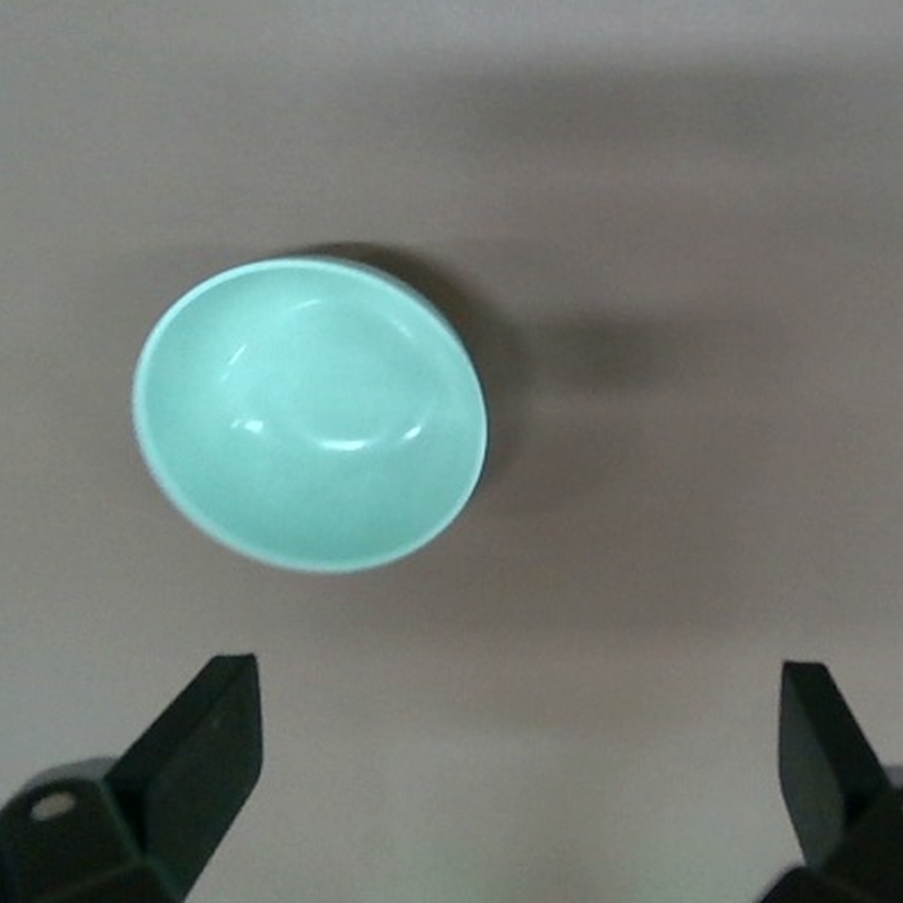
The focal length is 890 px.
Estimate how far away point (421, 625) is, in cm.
44.5
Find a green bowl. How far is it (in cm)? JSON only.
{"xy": [309, 401], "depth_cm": 38.8}
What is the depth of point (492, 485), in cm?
41.4
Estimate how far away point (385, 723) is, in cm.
47.2
